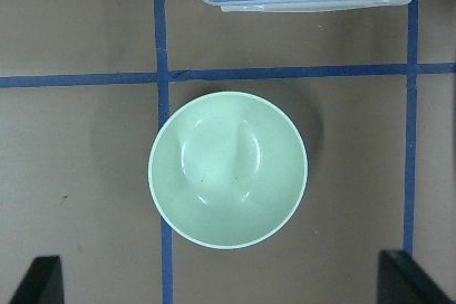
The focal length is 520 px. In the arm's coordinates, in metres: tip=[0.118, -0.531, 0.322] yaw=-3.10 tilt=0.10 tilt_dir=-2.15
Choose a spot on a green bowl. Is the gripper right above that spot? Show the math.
Green bowl: at (226, 160)
Going straight down, the gripper lands at: (174, 133)
Error right in the image ≈ 0.049 m
Error up in the image ≈ -0.030 m
Image right, in the arm's axes = (cos(yaw), sin(yaw)) = (cos(-3.10), sin(-3.10)) = (-0.999, -0.042)
Image up, in the arm's axes = (-sin(yaw), cos(yaw)) = (0.042, -0.999)
Move = error right × image right + error up × image up = 0.049 × (-0.999, -0.042) + (-0.030) × (0.042, -0.999) = (-0.050, 0.028) m
Target = tip + move = (0.118, -0.531) + (-0.050, 0.028) = (0.068, -0.503) m
Distance to move = √((-0.050)² + 0.028²) = 0.057 m
Lined up (within 0.02 m)? 0.057 ≥ 0.02, so no
